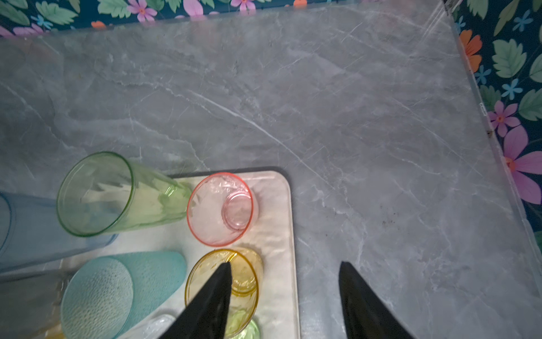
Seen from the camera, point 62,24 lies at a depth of 475 millimeters.
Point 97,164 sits 213 millimeters from the camera.
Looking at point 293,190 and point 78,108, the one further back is point 78,108.
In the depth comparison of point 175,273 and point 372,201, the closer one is point 175,273.
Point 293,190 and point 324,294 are 153 millimeters apart.
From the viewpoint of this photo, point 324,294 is 284 millimeters away.
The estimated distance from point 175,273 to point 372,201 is 314 millimeters.
